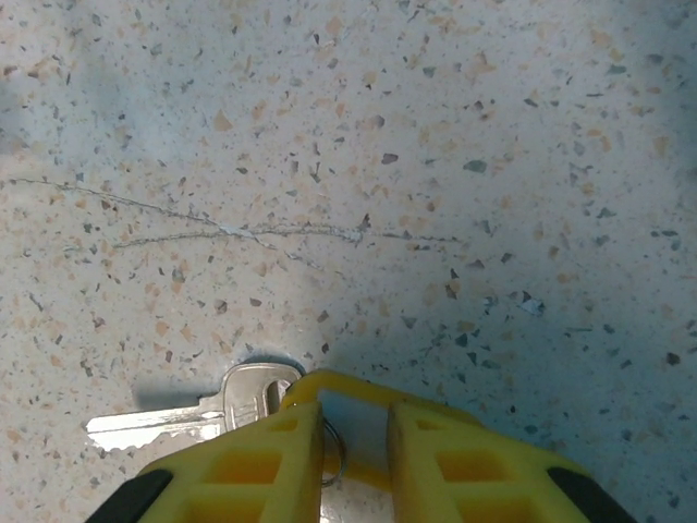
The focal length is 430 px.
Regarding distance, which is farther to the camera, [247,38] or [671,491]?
[247,38]

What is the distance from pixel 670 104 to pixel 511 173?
3.2 cm

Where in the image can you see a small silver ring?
(335, 459)

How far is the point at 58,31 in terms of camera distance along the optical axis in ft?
0.383

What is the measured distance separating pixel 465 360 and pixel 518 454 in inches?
1.03

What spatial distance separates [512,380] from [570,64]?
0.067m

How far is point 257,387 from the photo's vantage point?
102 mm

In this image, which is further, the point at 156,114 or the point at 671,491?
the point at 156,114

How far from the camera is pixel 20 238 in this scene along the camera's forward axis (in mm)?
119

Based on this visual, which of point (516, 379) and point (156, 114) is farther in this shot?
point (156, 114)

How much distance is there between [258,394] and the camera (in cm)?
10.2

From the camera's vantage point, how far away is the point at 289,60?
10.1cm

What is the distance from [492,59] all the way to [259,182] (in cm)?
5.9

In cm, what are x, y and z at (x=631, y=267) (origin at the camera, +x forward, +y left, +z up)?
(8.4, -5.6, 0.0)

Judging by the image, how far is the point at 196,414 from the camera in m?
0.106

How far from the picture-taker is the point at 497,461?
68 millimetres

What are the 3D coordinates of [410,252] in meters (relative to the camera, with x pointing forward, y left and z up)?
(0.094, -0.013, 0.003)

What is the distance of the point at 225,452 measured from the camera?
2.78 inches

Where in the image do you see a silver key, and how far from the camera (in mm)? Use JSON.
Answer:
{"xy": [208, 414], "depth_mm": 105}
